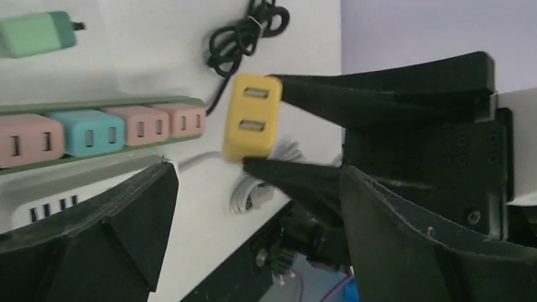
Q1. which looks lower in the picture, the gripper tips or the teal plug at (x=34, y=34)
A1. In the picture, the gripper tips appear lower than the teal plug at (x=34, y=34).

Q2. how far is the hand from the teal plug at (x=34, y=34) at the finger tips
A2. The fingertips are 20 centimetres from the teal plug at (x=34, y=34).

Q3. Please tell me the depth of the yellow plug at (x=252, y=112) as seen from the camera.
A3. Roughly 18 centimetres from the viewpoint.

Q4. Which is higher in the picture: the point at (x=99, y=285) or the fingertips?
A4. The fingertips are higher in the picture.

